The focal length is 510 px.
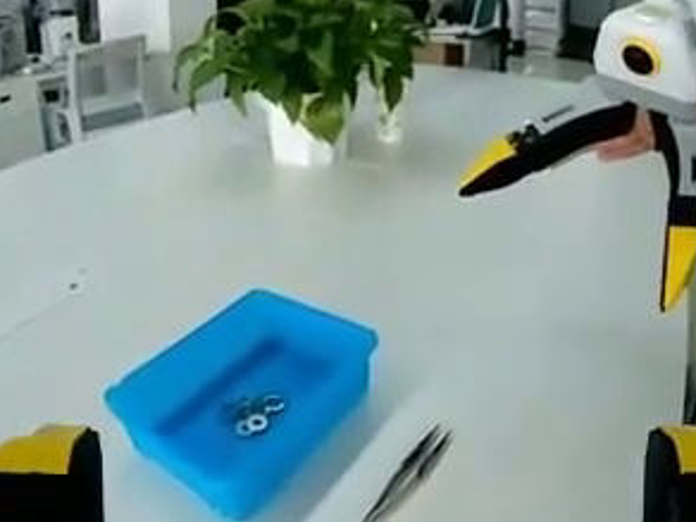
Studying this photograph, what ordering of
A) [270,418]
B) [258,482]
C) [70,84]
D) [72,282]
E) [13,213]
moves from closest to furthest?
[258,482], [270,418], [72,282], [13,213], [70,84]

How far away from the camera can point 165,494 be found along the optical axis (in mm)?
295

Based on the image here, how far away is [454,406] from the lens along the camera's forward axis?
36.8 cm

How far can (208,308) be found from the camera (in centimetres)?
48.4

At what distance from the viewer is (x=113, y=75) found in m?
2.348

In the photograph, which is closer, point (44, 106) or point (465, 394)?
point (465, 394)

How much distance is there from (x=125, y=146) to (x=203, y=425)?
0.824m

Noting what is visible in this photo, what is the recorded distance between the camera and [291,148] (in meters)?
0.829

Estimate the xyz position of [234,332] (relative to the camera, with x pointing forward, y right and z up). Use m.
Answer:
(0.401, -0.092, -0.059)

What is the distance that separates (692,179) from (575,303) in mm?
236

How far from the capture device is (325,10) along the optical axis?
683 millimetres

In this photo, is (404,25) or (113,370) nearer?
(113,370)

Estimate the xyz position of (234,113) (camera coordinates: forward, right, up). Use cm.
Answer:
(119.4, -28.5, 36.4)

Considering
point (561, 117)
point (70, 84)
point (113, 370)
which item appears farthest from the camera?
point (70, 84)

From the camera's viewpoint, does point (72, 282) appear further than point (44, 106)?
No

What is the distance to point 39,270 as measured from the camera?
21.28 inches

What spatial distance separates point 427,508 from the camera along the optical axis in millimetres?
289

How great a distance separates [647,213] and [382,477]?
0.578m

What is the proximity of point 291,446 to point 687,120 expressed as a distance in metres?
0.324

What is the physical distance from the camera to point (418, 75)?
65.22 inches

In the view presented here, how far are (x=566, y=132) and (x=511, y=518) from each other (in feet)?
0.842

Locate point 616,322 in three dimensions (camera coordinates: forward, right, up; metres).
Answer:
(0.438, 0.259, -0.066)

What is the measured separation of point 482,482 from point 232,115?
1074 mm
